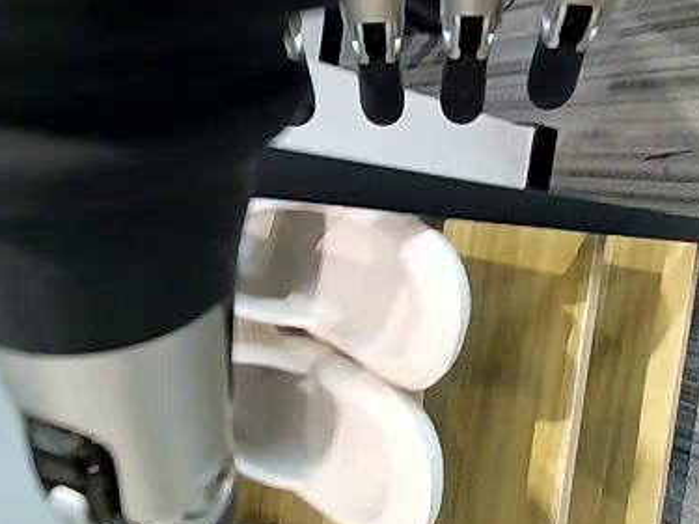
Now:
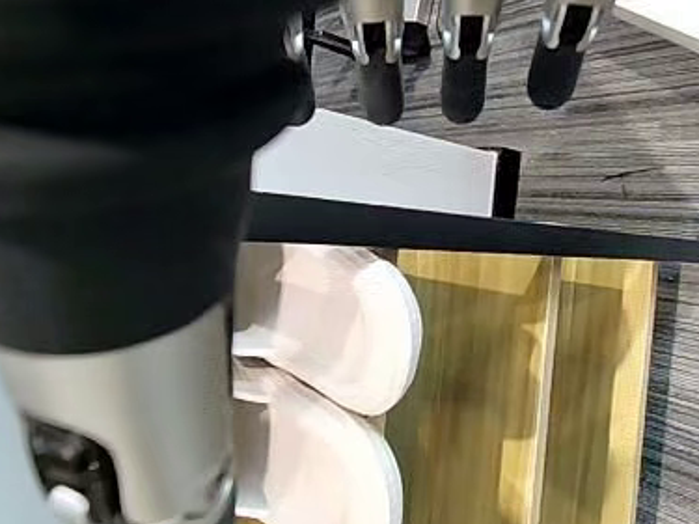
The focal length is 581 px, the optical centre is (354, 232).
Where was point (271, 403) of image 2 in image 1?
[309, 374]
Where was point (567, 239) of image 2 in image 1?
[617, 217]
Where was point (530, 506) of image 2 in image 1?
[561, 489]
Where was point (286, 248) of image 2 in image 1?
[328, 216]
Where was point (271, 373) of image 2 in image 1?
[310, 344]
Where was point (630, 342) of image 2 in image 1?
[668, 328]
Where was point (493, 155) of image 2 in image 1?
[529, 131]
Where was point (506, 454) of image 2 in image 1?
[537, 436]
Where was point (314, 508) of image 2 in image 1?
[350, 480]
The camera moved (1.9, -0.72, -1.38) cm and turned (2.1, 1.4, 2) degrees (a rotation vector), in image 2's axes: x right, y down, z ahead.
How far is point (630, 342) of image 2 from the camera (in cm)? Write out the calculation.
In image 1: (668, 328)
Lens distortion: small
Corrected for the turn = (668, 328) rotated by (-2.1, -1.4, -2) degrees = (655, 338)
Parallax in x = 655 - 630 = 25 px
Pixels from centre = 655 - 354 = 301 px
Depth = (focal length * move right - pixels from centre * move ahead) / parallax = (581 * 1.9 - 301 * (-1.38)) / 25 = (1103.9 - (-415.38)) / 25 = 1519.28 / 25 = 60.8 cm
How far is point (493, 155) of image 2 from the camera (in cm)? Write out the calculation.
In image 1: (529, 131)
Lens distortion: small
Corrected for the turn = (529, 131) rotated by (-2.1, -1.4, -2) degrees = (509, 148)
Parallax in x = 509 - 493 = 16 px
Pixels from centre = 509 - 354 = 155 px
Depth = (focal length * move right - pixels from centre * move ahead) / parallax = (581 * 1.9 - 155 * (-1.38)) / 16 = (1103.9 - (-213.9)) / 16 = 1317.8 / 16 = 82.4 cm
